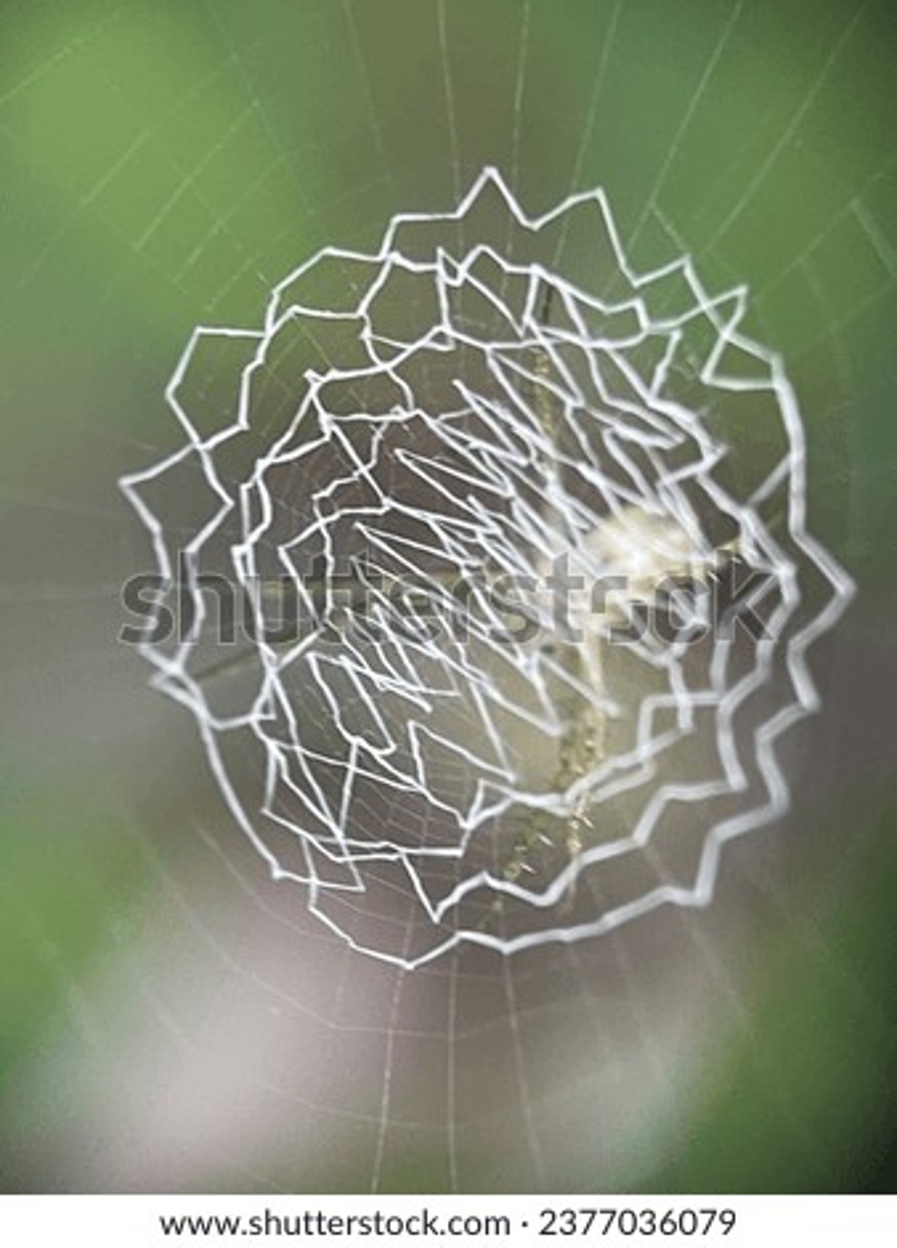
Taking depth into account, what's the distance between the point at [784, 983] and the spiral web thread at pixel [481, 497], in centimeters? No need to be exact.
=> 2cm
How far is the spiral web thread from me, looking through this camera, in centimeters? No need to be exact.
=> 8cm
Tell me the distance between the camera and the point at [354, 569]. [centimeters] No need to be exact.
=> 9cm
